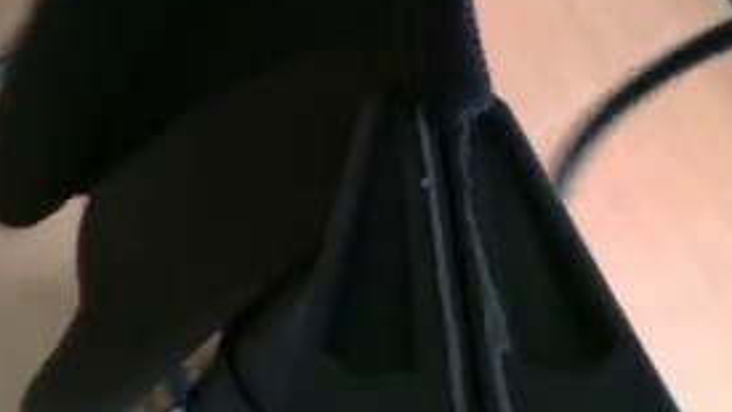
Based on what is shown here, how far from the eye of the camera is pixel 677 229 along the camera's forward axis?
4.790 ft

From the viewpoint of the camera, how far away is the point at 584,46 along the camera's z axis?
4.819 feet

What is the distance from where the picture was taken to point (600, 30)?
1483mm

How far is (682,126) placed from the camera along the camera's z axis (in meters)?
1.49
